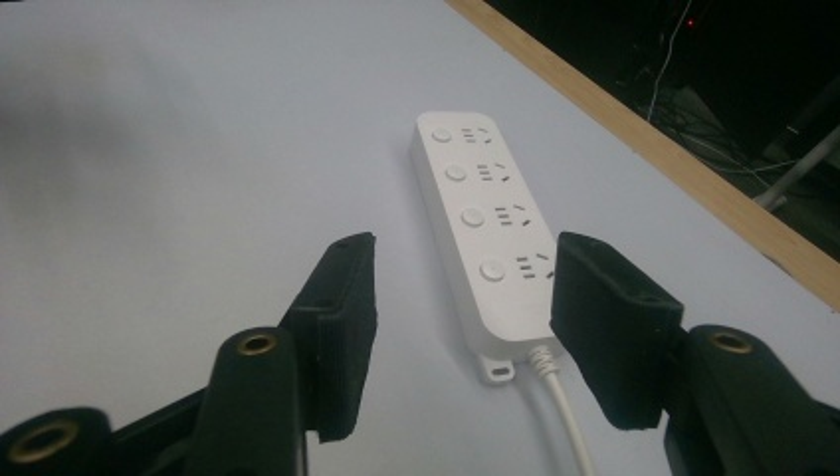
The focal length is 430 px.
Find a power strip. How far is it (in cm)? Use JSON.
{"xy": [494, 238], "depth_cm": 27.1}
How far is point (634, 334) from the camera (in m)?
0.073
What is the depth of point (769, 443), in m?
0.049
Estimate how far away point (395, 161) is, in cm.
34.9
